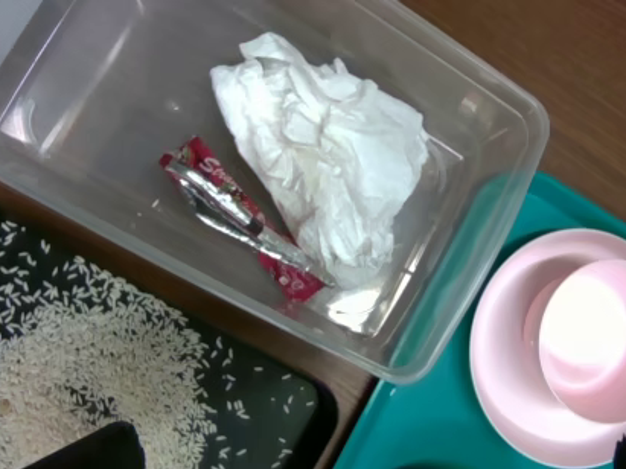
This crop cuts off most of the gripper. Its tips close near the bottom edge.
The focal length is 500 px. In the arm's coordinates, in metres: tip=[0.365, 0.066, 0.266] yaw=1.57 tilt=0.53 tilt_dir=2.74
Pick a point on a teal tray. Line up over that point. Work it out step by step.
Teal tray: pixel (425, 439)
Spot straight below the gripper: (307, 346)
Offset right in the picture ≈ 0.098 m
Offset up in the picture ≈ -0.084 m
Picture right, in the arm's axes = (cos(yaw), sin(yaw)) = (cos(1.57), sin(1.57)) = (0.001, 1.000)
Picture up, in the arm's axes = (-sin(yaw), cos(yaw)) = (-1.000, 0.001)
Move = offset right × picture right + offset up × picture up = 0.098 × (0.001, 1.000) + (-0.084) × (-1.000, 0.001) = (0.084, 0.098) m
New position = tip + move = (0.365, 0.066) + (0.084, 0.098) = (0.449, 0.164) m
Distance to move = √(0.084² + 0.098²) = 0.129 m
Already lined up (within 0.02 m)? 0.129 ≥ 0.02, so no
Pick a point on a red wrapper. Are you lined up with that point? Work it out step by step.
Red wrapper: pixel (299, 283)
Spot straight below the gripper: (307, 346)
Offset right in the picture ≈ 0.000 m
Offset up in the picture ≈ 0.033 m
Picture right, in the arm's axes = (cos(yaw), sin(yaw)) = (cos(1.57), sin(1.57)) = (0.001, 1.000)
Picture up, in the arm's axes = (-sin(yaw), cos(yaw)) = (-1.000, 0.001)
Move = offset right × picture right + offset up × picture up = 0.000 × (0.001, 1.000) + 0.033 × (-1.000, 0.001) = (-0.033, 0.000) m
New position = tip + move = (0.365, 0.066) + (-0.033, 0.000) = (0.332, 0.066) m
Distance to move = √((-0.033)² + 0.000²) = 0.033 m
Lined up (within 0.02 m)? 0.033 ≥ 0.02, so no
